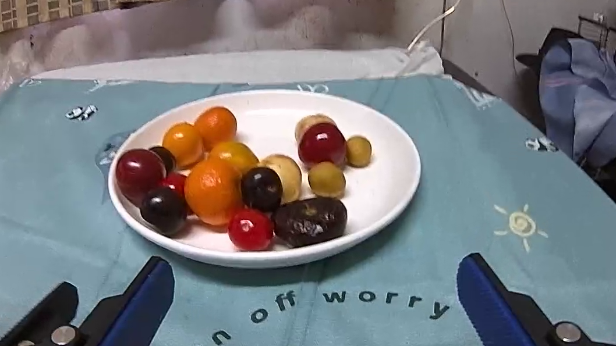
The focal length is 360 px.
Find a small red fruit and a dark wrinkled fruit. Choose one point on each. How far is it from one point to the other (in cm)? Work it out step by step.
Small red fruit: pixel (248, 228), depth ≈ 21.0 cm
Dark wrinkled fruit: pixel (310, 223), depth ≈ 21.4 cm
Gap in the image plane ≈ 3.7 cm
Depth gap = 21.4 - 21.0 = 0.4 cm
Total distance = sqrt(gap in the image plane^2 + depth gap^2) = sqrt(3.7^2 + 0.4^2) = 3.7 cm
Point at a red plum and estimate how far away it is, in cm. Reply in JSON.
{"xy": [141, 175], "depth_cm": 23.4}
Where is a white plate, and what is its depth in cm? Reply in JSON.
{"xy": [381, 140], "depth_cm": 33.0}
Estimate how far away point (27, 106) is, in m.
0.44
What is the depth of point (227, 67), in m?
0.58
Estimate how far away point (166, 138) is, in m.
0.30
